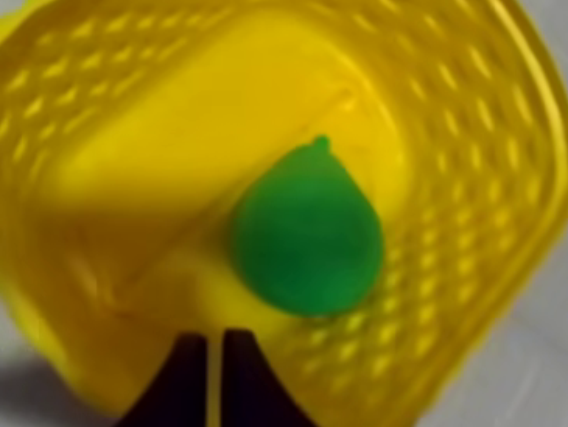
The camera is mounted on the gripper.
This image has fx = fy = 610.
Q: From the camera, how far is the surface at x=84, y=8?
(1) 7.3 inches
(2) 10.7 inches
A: (1)
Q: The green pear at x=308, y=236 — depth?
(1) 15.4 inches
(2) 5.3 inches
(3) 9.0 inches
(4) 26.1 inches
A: (3)
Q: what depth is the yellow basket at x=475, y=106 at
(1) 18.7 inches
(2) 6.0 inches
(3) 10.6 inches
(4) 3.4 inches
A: (3)
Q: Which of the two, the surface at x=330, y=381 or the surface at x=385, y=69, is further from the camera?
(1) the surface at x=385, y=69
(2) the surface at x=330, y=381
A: (1)
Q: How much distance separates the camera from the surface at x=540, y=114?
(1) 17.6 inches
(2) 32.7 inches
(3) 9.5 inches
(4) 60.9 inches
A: (3)
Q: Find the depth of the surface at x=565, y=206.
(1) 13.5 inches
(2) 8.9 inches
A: (2)
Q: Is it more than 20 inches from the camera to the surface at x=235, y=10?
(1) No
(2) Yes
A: (1)
